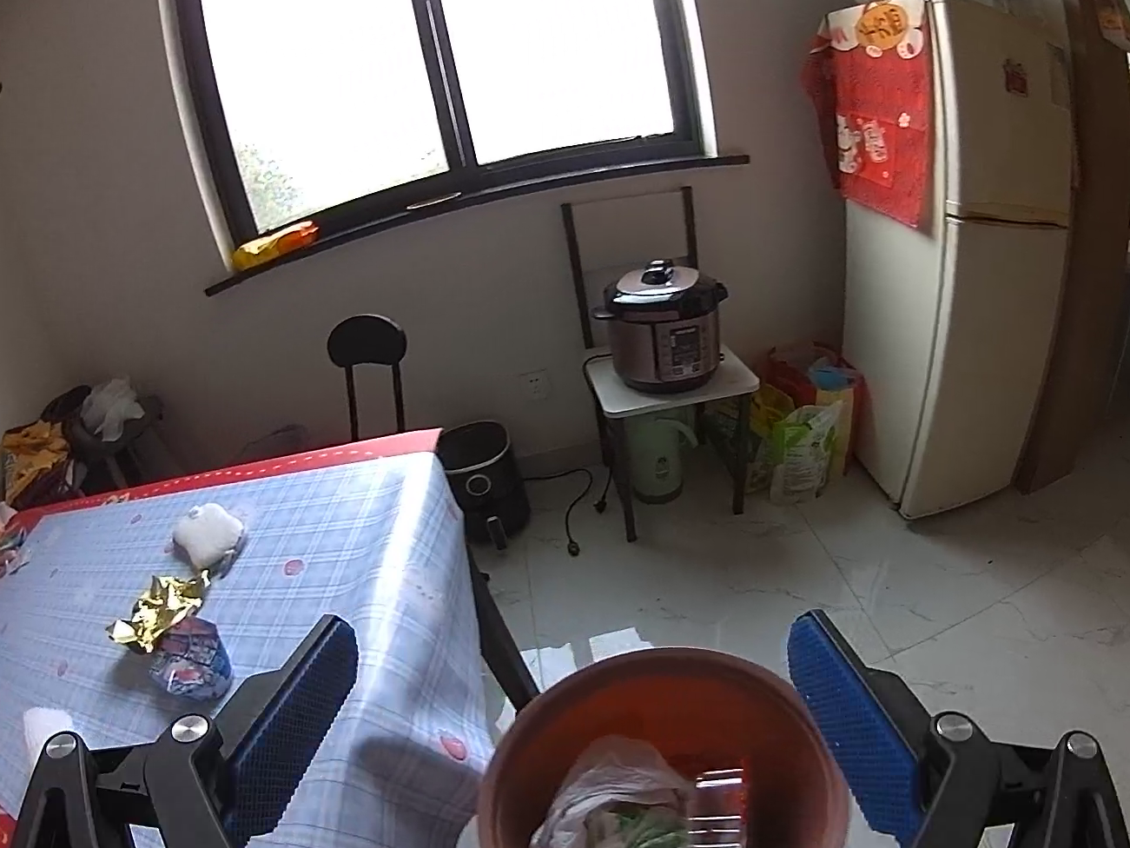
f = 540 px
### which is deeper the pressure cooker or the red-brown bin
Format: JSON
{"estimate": "pressure cooker"}

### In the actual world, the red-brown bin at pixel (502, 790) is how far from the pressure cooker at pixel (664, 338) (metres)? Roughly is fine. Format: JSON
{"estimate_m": 0.99}

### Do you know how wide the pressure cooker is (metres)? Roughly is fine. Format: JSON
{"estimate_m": 0.28}

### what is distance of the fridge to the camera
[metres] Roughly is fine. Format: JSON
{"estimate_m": 0.87}

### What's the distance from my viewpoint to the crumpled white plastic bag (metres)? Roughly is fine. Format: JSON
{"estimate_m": 0.35}

